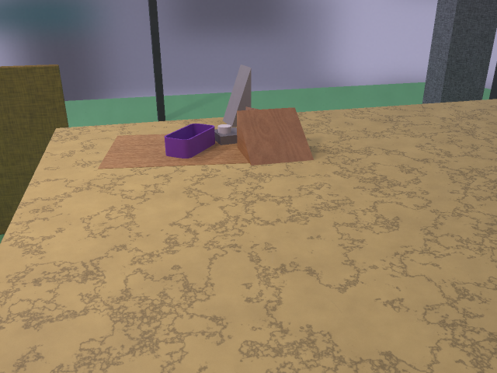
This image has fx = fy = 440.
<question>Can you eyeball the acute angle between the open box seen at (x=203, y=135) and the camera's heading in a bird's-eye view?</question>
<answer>24 deg</answer>
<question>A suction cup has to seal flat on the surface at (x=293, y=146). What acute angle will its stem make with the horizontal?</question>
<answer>56 deg</answer>
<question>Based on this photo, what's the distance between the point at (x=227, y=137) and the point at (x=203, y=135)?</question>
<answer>0.071 m</answer>
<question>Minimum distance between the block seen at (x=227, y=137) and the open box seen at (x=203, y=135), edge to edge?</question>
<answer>0.007 m</answer>
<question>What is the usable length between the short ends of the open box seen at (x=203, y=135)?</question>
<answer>0.128 m</answer>
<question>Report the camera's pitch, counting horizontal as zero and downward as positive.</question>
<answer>23 deg</answer>
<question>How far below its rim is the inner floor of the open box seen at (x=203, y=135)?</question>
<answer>0.039 m</answer>
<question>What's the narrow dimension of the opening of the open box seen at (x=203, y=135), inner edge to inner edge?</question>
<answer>0.058 m</answer>
